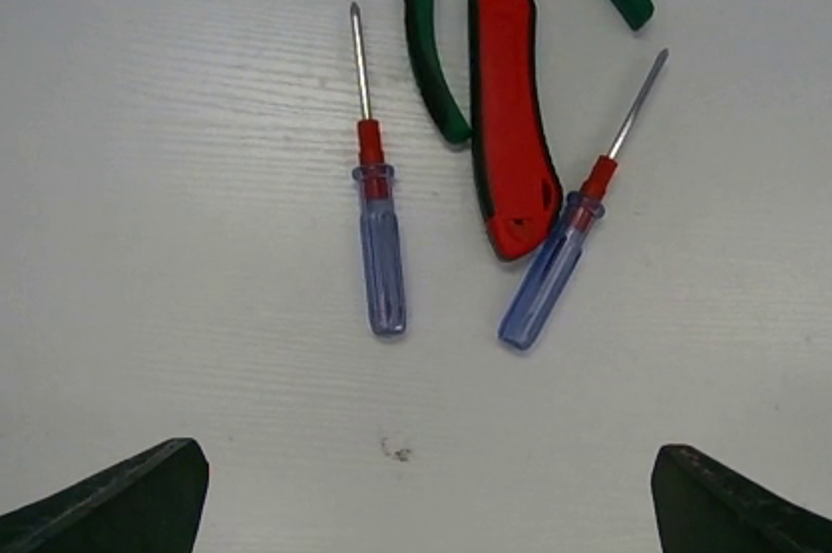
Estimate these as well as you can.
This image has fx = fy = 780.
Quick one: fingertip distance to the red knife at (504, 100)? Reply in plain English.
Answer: Straight-line range from the fingertips to the red knife at (504, 100): 25.9 centimeters.
